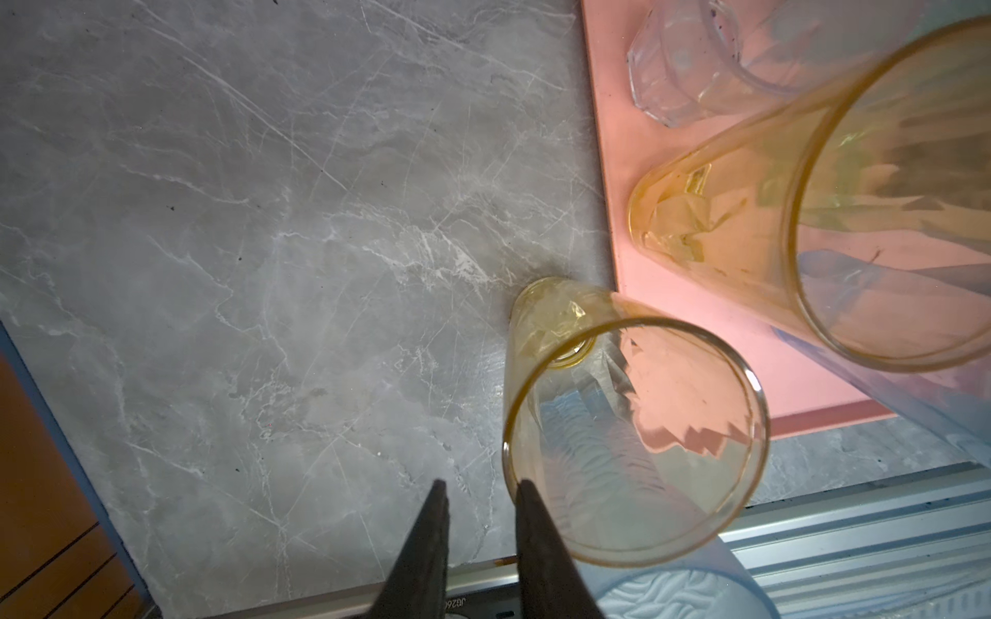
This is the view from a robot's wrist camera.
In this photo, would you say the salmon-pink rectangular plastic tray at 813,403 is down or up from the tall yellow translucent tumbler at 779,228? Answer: down
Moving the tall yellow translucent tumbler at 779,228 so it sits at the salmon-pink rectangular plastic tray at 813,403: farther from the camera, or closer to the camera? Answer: farther
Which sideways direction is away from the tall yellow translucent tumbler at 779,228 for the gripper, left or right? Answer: left
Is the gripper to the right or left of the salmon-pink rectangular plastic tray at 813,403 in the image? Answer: left
